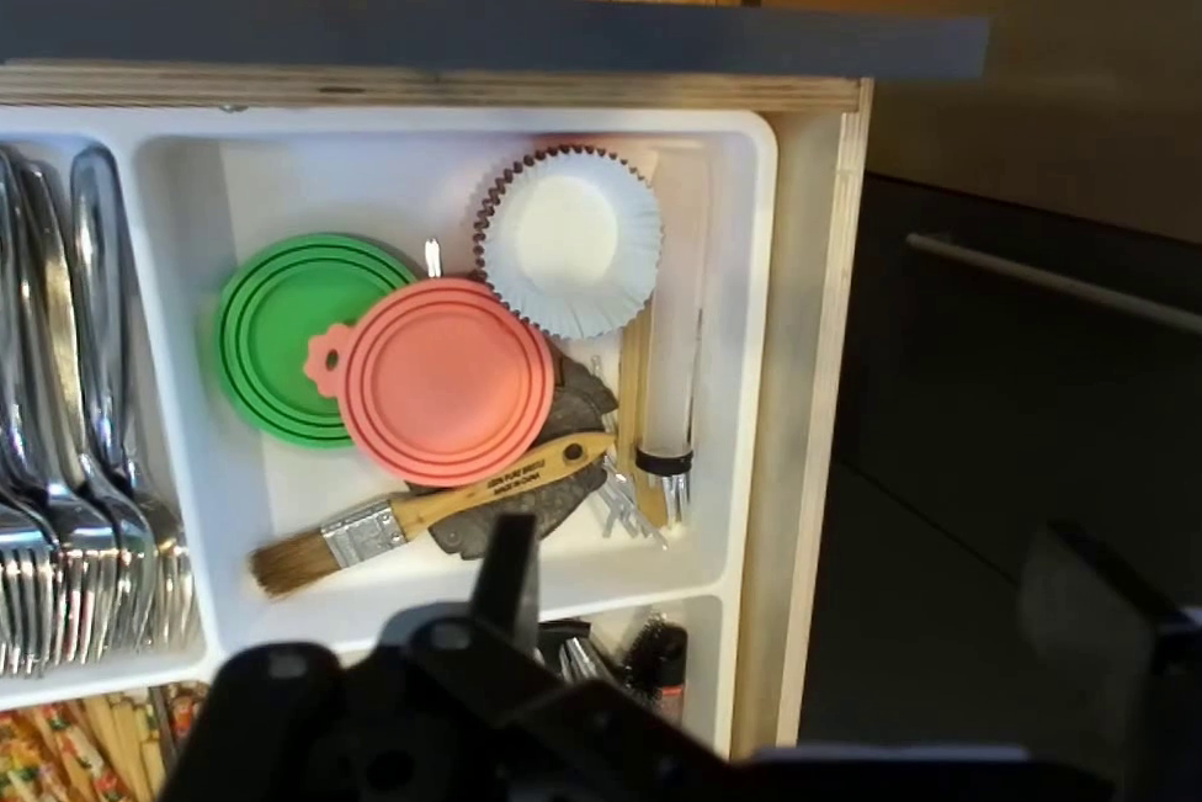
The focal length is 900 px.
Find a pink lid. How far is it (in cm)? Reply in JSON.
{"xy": [445, 380], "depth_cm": 39.7}
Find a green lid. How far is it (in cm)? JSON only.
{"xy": [297, 338], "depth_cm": 38.2}
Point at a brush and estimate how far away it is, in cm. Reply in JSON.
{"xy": [431, 506], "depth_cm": 41.0}
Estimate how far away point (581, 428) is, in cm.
43.1
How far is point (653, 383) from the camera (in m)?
0.430
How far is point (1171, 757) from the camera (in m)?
0.087
